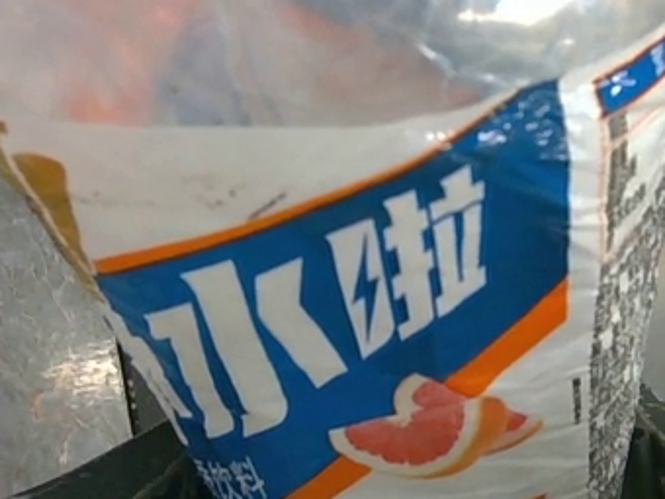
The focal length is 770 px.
Check whether the distance from the camera to the surface at 546,306 exceeds 6 inches. Return a boolean. False
How far is the surface at 546,306 from the surface at 521,417? 0.6 inches
What's the z-distance of the surface at 448,335 from the camera? 2.5 inches
So how far away from us is the surface at 439,456 in this picture? 2.9 inches
For this image, determine the depth of the surface at 642,409. 4.0 inches
How far does the camera sit from the surface at 572,343? 2.6 inches
How far is the surface at 646,198 from me, looking through this camera? 2.4 inches
Depth of the surface at 521,417 from the viewer? 2.8 inches
